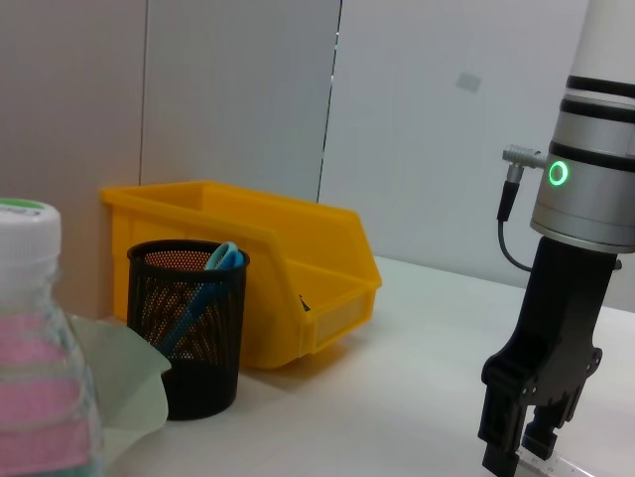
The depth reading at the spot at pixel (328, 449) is 395 mm.
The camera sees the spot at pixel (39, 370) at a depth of 171 mm.
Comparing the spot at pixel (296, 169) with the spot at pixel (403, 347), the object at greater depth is the spot at pixel (296, 169).
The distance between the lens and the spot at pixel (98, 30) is 495 mm.
